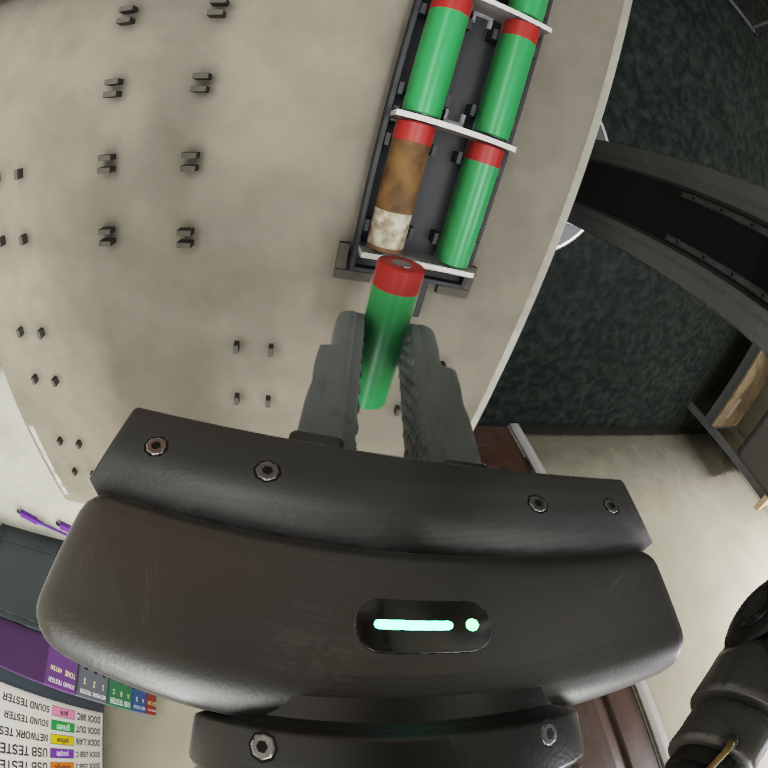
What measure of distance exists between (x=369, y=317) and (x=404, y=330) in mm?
15

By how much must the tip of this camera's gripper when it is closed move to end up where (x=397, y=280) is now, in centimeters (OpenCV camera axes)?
(0.5, -1.8, -2.3)

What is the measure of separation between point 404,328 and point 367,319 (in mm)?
15

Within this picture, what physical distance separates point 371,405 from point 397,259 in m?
0.064

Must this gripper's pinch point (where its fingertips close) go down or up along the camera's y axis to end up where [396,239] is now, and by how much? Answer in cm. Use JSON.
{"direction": "up", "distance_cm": 5.0}

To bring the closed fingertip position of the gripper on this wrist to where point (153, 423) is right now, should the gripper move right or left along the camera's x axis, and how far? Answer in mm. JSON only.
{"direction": "left", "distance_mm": 42}

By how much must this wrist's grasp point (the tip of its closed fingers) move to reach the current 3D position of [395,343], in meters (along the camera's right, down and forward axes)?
(0.005, 0.003, -0.006)

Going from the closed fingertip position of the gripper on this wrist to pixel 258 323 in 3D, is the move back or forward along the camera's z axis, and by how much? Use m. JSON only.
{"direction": "forward", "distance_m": 0.053}

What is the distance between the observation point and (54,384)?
0.625 ft

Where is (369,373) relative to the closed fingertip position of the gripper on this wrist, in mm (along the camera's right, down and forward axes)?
(-5, 14, 1)

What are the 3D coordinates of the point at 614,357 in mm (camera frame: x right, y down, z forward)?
(1073, -123, 1500)

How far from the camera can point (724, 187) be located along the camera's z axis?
1.078 feet

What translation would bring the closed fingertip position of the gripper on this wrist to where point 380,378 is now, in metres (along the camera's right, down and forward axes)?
(-0.001, 0.016, 0.003)

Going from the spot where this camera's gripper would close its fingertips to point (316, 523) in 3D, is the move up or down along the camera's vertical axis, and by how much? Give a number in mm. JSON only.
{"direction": "down", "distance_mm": 40}

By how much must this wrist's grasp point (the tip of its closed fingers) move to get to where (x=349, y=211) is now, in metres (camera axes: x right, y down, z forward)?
(-0.017, -0.069, 0.023)

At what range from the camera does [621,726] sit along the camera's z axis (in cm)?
58.7

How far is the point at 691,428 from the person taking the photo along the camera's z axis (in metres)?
2.112

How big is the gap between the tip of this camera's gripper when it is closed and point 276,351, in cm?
9.3

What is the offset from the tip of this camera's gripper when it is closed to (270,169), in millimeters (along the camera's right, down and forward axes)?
(-54, -85, 2)

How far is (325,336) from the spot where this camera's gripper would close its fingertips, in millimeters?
75
